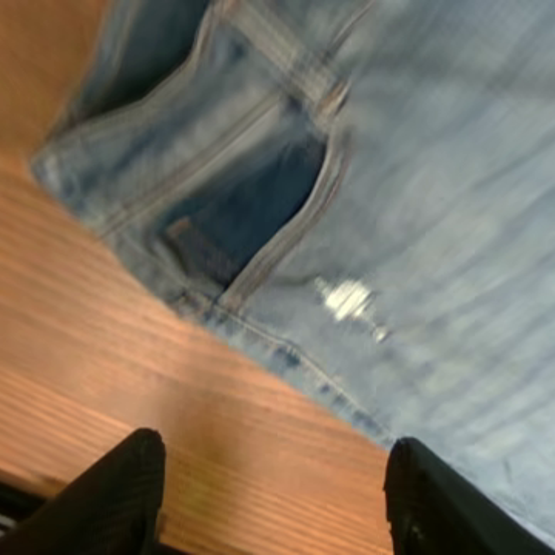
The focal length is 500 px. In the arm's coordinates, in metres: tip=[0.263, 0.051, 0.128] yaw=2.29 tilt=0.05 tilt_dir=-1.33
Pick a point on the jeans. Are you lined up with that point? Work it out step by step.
Jeans: at (433, 190)
Going straight down, the gripper lands at: (292, 225)
Error right in the picture ≈ 0.058 m
Error up in the picture ≈ 0.017 m
Picture right, in the arm's axes = (cos(yaw), sin(yaw)) = (cos(2.29), sin(2.29)) = (-0.659, 0.752)
Picture up, in the arm's axes = (-sin(yaw), cos(yaw)) = (-0.752, -0.659)
Move = error right × picture right + error up × picture up = 0.058 × (-0.659, 0.752) + 0.017 × (-0.752, -0.659) = (-0.051, 0.032) m
Target = tip + move = (0.263, 0.051) + (-0.051, 0.032) = (0.212, 0.083) m
Length of the move = √((-0.051)² + 0.032²) = 0.060 m
Lined up (within 0.02 m)? 0.060 ≥ 0.02, so no
